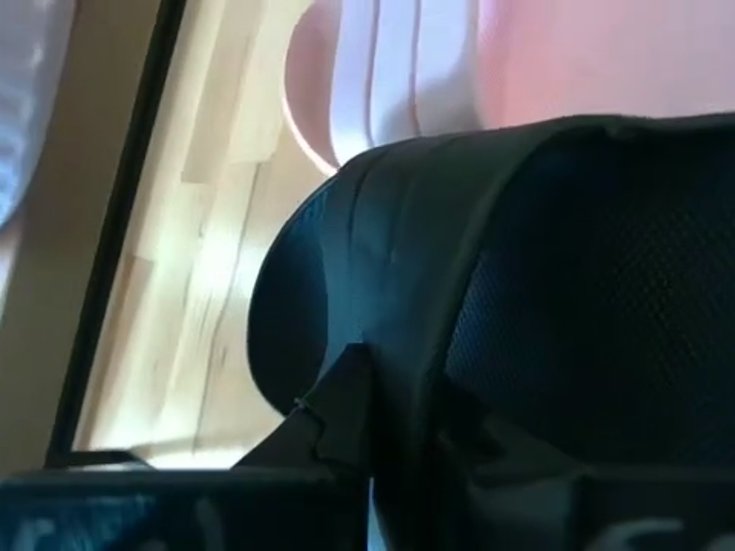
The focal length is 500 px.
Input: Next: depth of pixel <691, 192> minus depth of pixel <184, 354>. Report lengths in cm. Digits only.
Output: -18.2
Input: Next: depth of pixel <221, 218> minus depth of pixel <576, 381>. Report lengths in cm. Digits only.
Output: 16.8
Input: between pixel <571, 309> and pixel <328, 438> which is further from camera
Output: pixel <571, 309>
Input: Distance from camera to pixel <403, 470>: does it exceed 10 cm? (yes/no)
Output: no
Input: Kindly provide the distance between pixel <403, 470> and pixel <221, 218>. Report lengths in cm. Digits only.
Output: 22.8
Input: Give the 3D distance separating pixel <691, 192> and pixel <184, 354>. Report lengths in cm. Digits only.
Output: 25.5
